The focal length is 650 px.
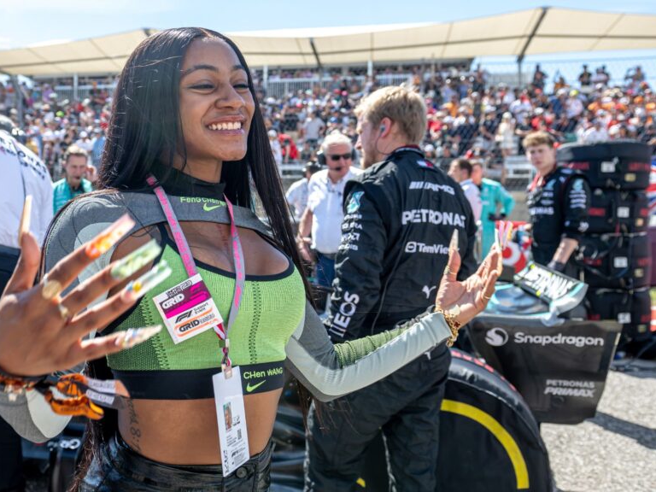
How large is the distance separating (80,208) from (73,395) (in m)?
0.44

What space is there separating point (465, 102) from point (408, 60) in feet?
15.2

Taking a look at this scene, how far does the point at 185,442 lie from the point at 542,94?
56.9 feet

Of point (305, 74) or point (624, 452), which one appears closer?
point (624, 452)

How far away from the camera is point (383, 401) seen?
2.51 meters

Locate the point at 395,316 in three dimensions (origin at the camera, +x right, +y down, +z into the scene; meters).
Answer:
(0.27, 0.28, 2.62)

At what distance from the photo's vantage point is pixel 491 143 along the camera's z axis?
1392 cm

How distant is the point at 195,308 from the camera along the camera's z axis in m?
1.28

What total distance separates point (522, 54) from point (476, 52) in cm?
147

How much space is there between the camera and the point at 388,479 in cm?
289

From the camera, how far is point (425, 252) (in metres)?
2.64

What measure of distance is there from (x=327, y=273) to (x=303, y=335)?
3028mm

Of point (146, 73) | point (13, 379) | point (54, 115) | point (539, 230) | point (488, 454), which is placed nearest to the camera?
point (13, 379)

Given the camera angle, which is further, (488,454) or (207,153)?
(488,454)

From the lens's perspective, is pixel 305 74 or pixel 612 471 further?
pixel 305 74

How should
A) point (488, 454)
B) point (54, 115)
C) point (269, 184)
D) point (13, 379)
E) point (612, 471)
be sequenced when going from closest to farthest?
point (13, 379) < point (269, 184) < point (488, 454) < point (612, 471) < point (54, 115)

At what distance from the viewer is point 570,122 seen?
53.9 ft

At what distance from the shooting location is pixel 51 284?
86 cm

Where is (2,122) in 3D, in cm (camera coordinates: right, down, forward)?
(-170, -65, 330)

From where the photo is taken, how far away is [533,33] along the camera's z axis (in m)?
18.8

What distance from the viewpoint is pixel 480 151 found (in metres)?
13.2

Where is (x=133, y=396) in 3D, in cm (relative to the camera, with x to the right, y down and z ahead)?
(-40, 31, 132)

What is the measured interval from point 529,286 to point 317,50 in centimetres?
1741
